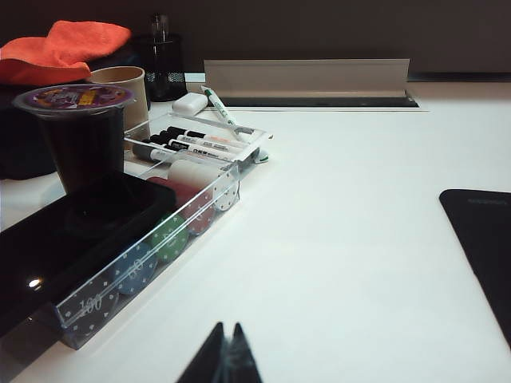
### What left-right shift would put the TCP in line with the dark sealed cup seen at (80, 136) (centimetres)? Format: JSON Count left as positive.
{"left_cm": 14.4}

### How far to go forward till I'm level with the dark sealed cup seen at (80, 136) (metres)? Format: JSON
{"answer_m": 0.222}

